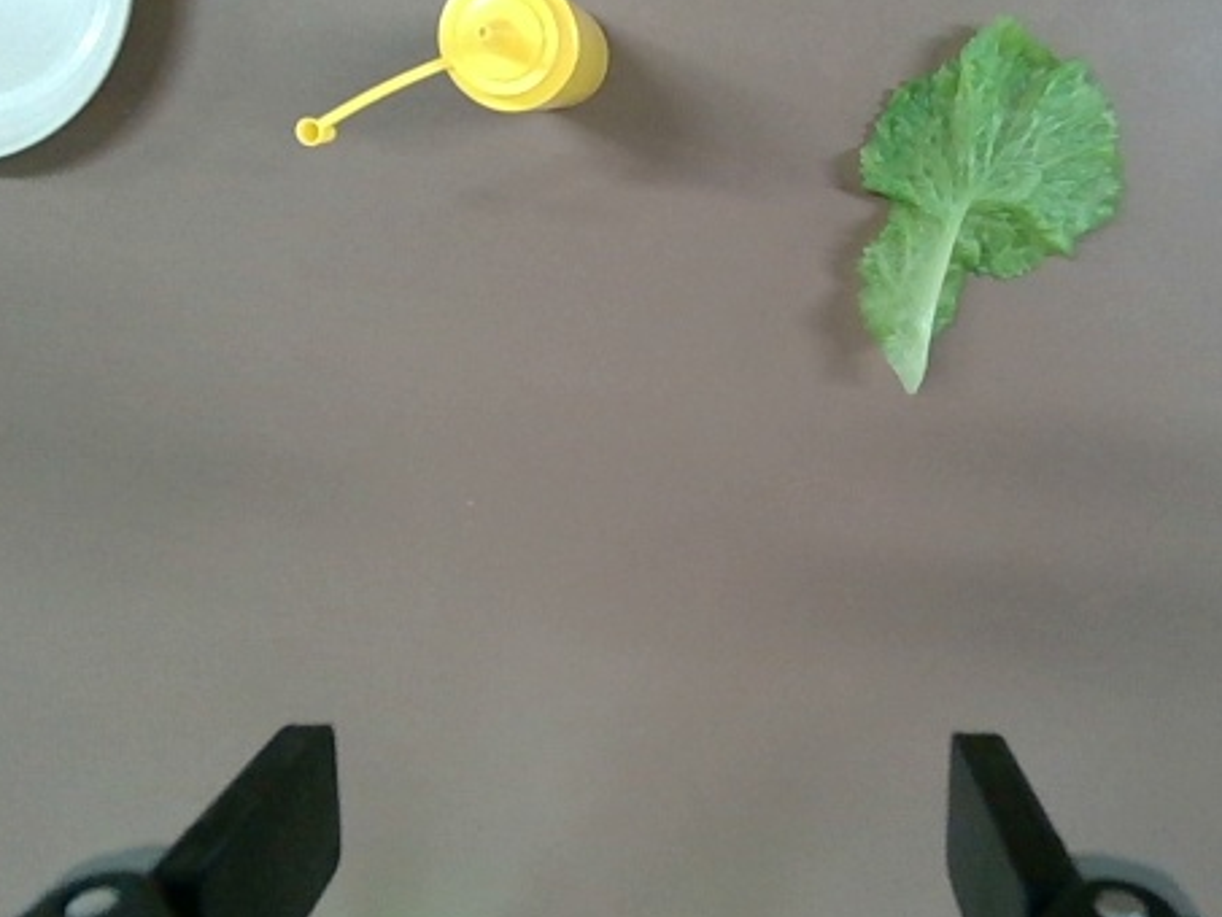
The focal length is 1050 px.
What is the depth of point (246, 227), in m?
0.51
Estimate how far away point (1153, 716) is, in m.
0.58
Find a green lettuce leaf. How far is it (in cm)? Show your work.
Location: (994, 157)
Edges: (861, 281), (1088, 78)
Apparent span = sqrt((1088 - 861)^2 + (281 - 78)^2) = 305 px
Real span ≈ 14.3 cm
Depth = focal length * real span / apparent span = 1050 * 14.3 / 305 = 49.2 cm
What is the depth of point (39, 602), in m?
0.56
